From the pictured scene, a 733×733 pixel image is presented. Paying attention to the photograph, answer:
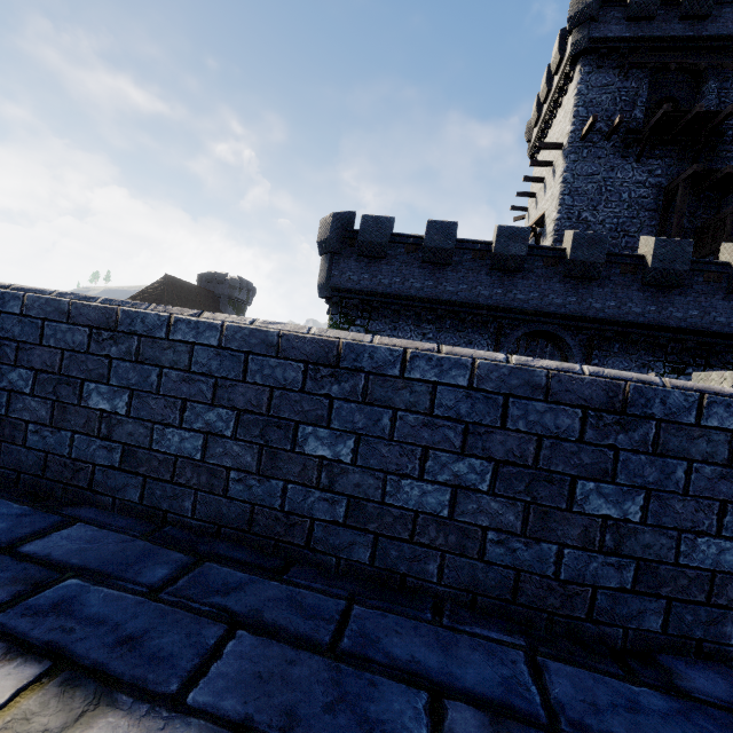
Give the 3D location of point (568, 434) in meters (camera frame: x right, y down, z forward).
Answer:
(0.77, 0.26, 1.39)

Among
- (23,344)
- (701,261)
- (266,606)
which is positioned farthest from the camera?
(701,261)

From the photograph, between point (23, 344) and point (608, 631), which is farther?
point (23, 344)

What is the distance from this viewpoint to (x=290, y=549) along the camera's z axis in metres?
1.59

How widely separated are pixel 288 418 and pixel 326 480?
0.32 metres

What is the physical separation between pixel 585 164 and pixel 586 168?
27 centimetres

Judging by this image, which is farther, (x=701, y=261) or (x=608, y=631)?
(x=701, y=261)

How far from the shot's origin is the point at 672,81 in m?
20.2

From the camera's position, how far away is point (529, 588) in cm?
141

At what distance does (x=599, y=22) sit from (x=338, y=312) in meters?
21.3

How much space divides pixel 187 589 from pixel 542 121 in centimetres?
3398

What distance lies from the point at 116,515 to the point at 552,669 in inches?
74.3

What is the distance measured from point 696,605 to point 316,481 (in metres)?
1.52

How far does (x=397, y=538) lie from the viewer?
150cm

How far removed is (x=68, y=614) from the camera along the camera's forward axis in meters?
1.11

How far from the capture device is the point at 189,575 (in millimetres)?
1379

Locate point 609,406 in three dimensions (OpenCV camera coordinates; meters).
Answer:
(0.92, 0.15, 1.38)

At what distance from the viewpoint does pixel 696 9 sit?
18.7 metres

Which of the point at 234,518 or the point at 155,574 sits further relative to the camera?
the point at 234,518

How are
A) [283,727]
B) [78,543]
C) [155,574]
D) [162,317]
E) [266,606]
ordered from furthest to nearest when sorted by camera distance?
1. [162,317]
2. [78,543]
3. [155,574]
4. [266,606]
5. [283,727]

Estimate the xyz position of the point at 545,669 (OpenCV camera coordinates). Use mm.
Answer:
(586, 990, 1197)

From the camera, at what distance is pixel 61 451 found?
183cm

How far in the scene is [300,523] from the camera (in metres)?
1.58
